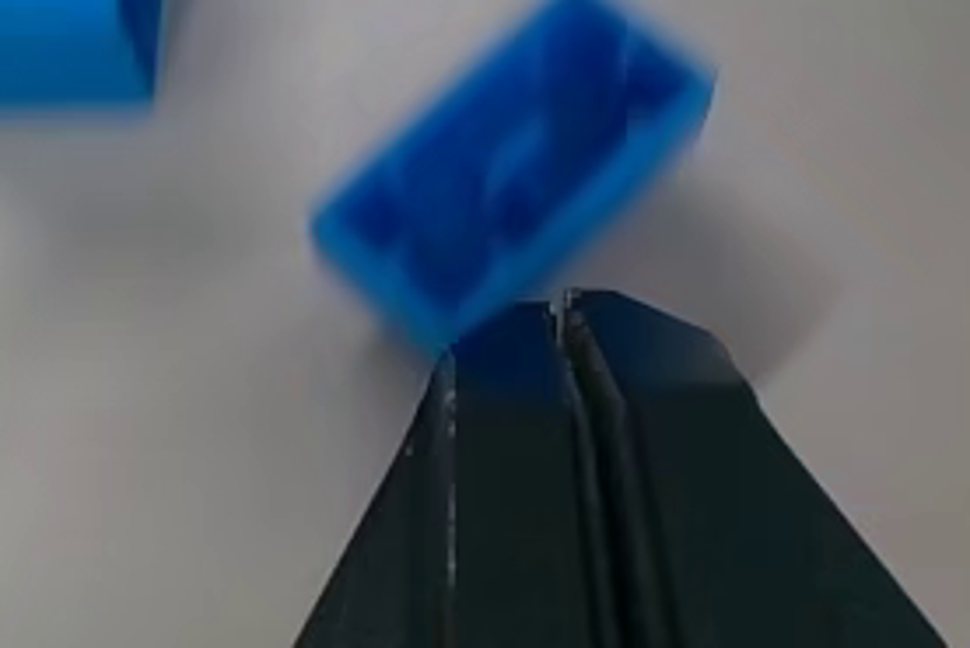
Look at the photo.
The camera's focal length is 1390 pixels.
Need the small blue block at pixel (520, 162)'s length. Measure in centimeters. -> about 3.2 cm
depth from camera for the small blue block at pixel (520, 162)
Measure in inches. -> about 4.3 in
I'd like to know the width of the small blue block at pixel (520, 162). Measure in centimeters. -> about 1.6 cm
